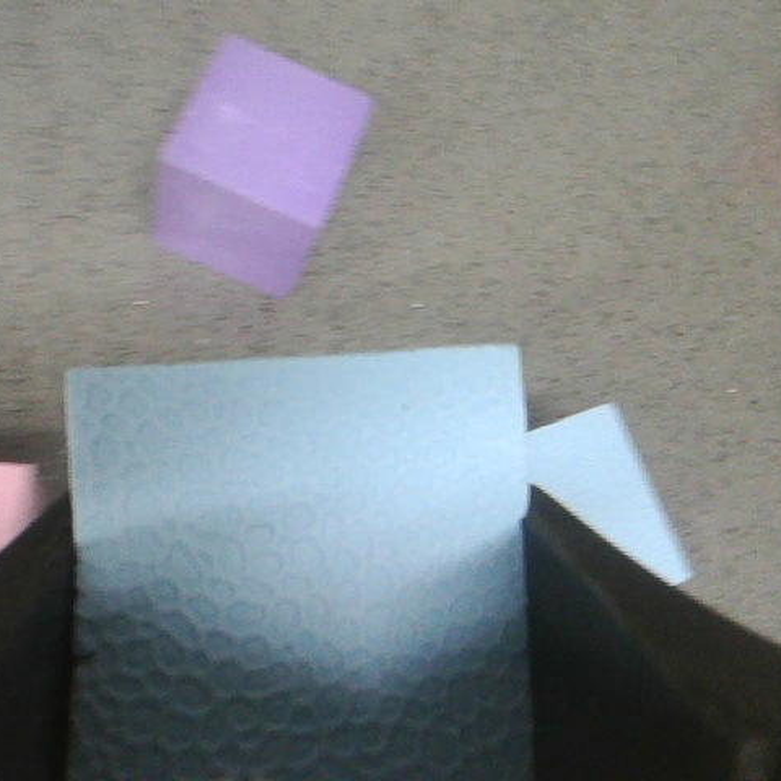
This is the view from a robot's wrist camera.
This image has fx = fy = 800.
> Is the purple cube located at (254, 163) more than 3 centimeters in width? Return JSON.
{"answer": true}
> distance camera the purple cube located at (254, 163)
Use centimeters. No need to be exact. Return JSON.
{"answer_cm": 27}
